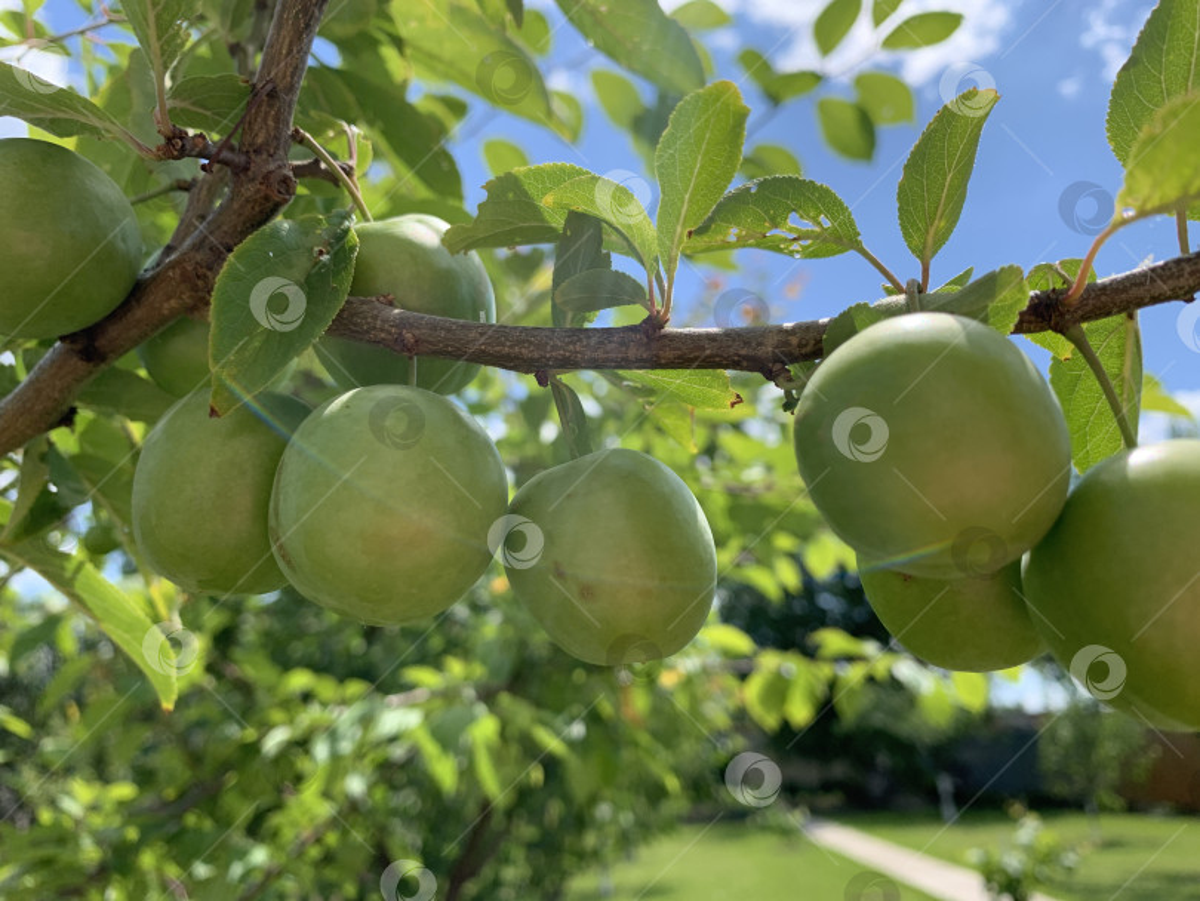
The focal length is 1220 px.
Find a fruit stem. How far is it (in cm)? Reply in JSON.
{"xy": [1102, 381], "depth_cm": 18.1}
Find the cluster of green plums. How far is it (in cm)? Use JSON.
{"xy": [414, 486], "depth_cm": 17.9}
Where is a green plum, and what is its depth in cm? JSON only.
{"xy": [932, 446], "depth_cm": 15.7}
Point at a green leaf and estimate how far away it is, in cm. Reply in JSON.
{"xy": [697, 163], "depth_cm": 19.0}
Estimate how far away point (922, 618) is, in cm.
19.1
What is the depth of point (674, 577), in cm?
18.8
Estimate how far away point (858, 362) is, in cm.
16.4
